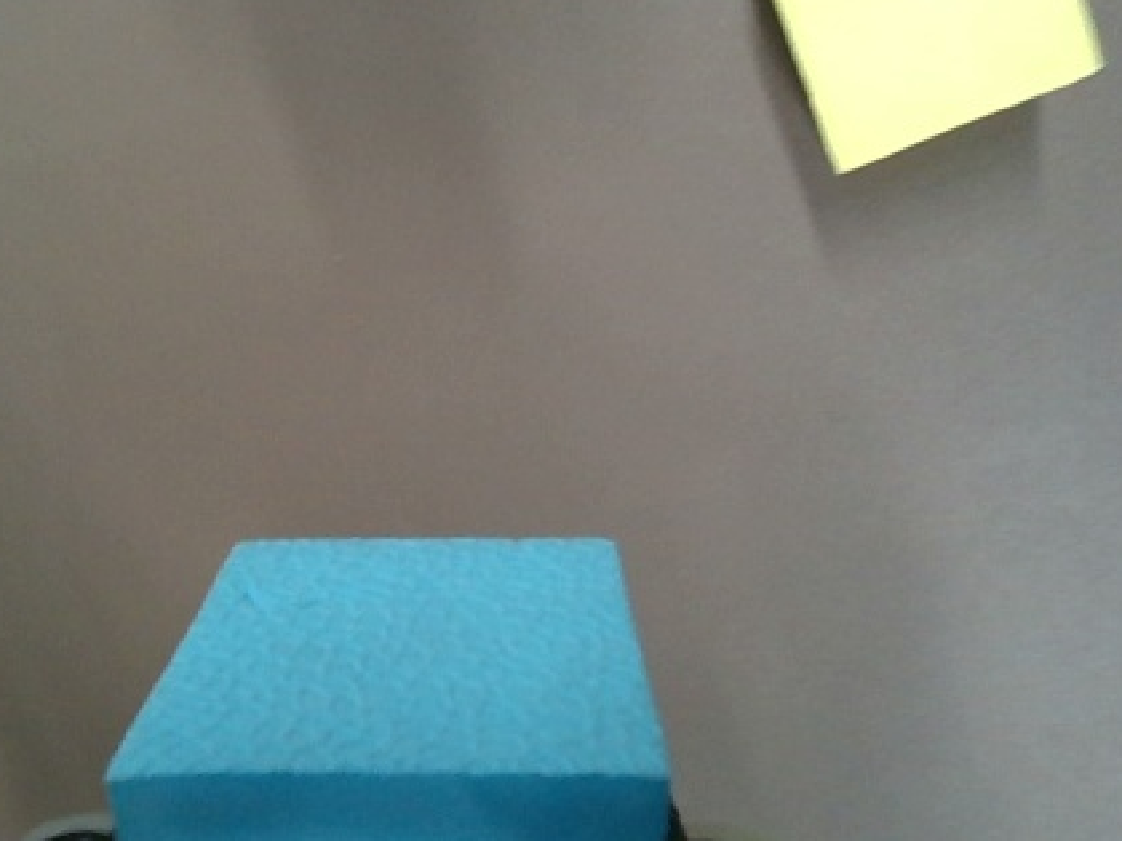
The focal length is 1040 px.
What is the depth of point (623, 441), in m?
0.348
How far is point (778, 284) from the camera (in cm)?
31.9
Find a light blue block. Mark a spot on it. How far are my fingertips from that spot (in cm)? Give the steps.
Where the fingertips would meet: pixel (418, 800), depth ≈ 16.4 cm
Light blue block: pixel (388, 791), depth ≈ 10.4 cm
Forward = object depth - fingertip depth = 10.4 - 16.4 = -6.0 cm
Right of the fingertips ≈ 0.1 cm
Down from the fingertips ≈ -2.4 cm
Total distance = sqrt(forward^2 + right^2 + down^2) = sqrt((-6.0)^2 + 0.1^2 + (-2.4)^2) = 6.5 cm
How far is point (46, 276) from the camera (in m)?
0.392
